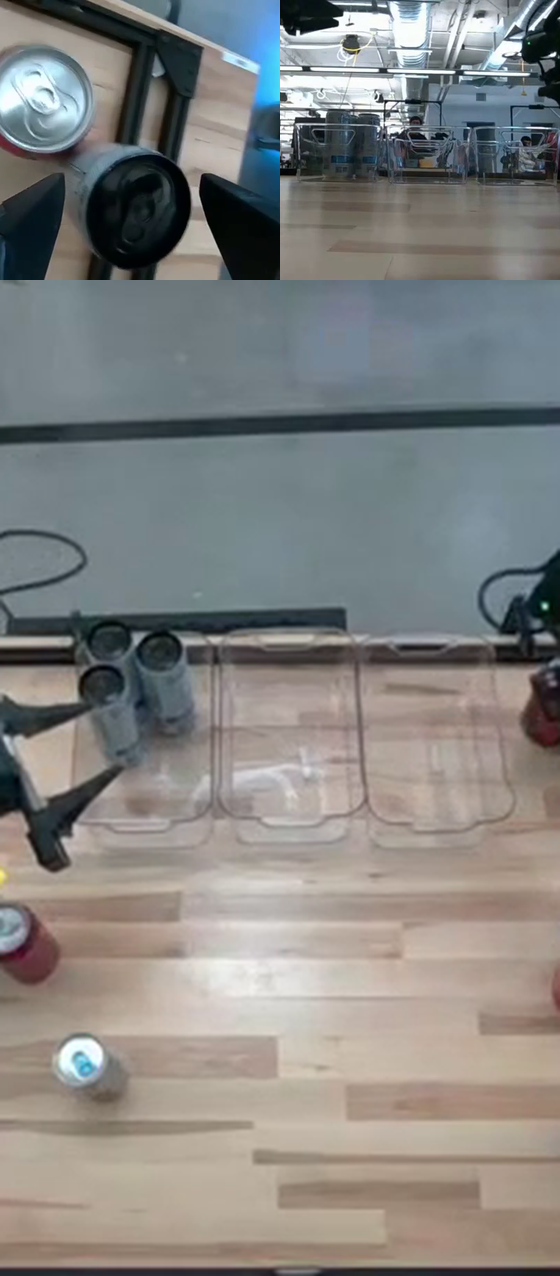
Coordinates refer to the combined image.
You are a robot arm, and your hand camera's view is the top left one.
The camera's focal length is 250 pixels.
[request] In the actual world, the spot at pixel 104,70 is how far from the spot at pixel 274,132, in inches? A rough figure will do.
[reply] 62 inches
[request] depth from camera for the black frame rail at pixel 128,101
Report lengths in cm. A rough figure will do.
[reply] 27 centimetres
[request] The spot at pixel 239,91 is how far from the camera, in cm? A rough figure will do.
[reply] 36 centimetres
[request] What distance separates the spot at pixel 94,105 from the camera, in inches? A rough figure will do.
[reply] 5 inches
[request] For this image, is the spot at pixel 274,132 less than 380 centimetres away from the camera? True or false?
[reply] true
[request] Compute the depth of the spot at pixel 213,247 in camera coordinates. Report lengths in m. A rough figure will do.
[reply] 0.35 metres
